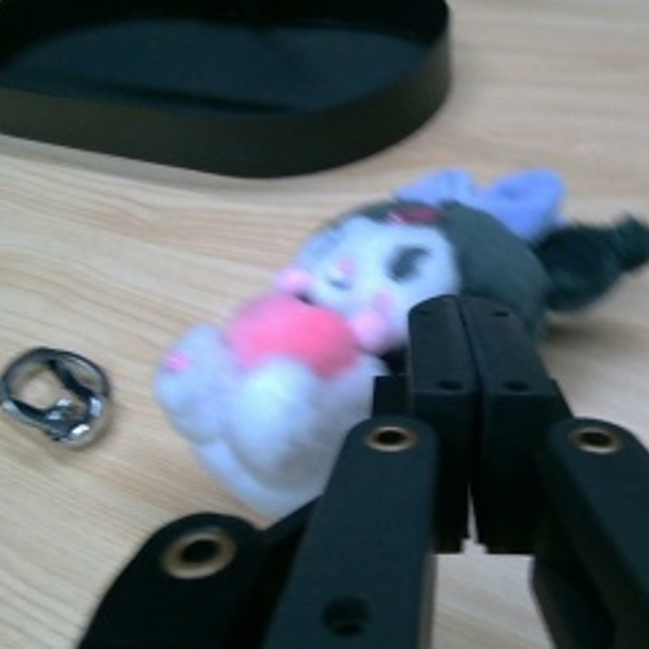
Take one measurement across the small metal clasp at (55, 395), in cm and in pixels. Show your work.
Real span: about 2.7 cm
Edge pixels: (37, 429), (77, 355)
Span in pixels = sqrt((77 - 37)^2 + (429 - 355)^2) = 84 px
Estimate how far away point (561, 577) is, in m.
0.07
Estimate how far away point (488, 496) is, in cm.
7.8
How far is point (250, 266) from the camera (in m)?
0.22
